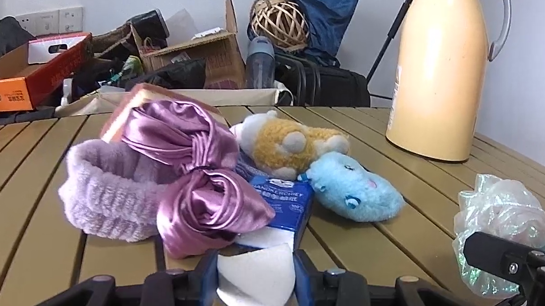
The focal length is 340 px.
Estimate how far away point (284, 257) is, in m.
0.139
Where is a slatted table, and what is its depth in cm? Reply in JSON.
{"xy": [13, 199], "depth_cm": 27.5}
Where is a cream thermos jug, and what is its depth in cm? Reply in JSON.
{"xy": [441, 55], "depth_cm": 38.2}
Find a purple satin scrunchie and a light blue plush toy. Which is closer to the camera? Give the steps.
Purple satin scrunchie: pixel (192, 181), depth: about 21.0 cm
Light blue plush toy: pixel (354, 192), depth: about 25.7 cm
Comparison: 21.0 < 25.7
Closer: purple satin scrunchie
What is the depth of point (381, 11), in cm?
122.4
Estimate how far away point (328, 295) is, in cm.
9.6
